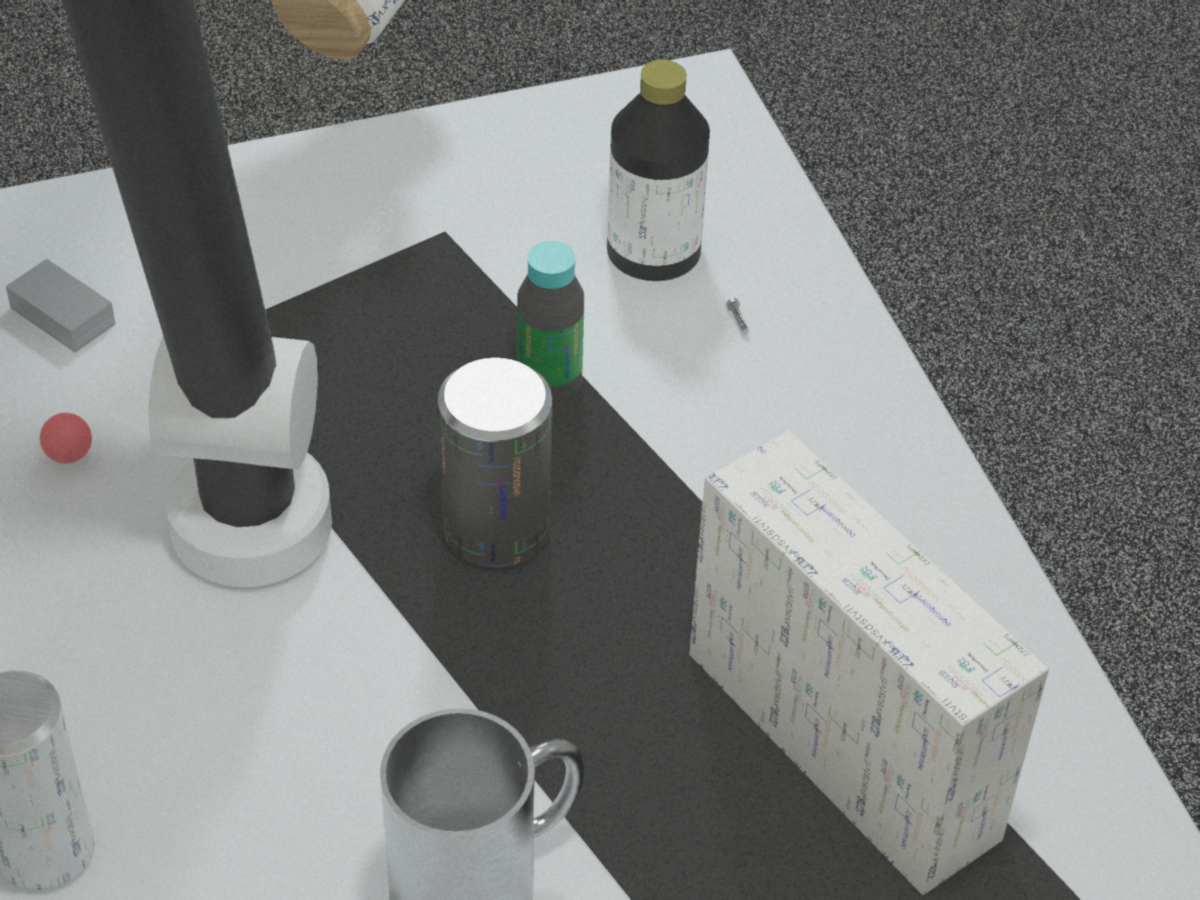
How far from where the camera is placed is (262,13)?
299.2cm

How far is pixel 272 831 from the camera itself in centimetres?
128.5

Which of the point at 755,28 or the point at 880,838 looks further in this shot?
the point at 755,28

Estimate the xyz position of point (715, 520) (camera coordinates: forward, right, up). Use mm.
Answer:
(1269, 63, -39)

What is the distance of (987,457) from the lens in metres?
2.496

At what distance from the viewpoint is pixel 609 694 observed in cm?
135.2

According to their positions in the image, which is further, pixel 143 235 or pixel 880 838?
pixel 880 838

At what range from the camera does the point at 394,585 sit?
140.3 cm

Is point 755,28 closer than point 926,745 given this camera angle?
No

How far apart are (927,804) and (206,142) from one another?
1.642 ft

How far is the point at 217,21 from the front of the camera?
2.978 metres

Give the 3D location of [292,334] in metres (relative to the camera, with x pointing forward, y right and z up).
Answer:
(1.547, -0.205, 0.077)

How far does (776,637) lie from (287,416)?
0.300 m

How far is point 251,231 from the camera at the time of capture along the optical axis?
1617mm

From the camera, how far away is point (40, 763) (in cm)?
117.5

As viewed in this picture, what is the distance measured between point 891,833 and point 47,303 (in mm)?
664

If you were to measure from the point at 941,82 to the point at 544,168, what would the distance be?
1.370 meters

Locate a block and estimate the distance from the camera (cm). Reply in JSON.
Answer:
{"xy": [60, 305], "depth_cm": 153.3}
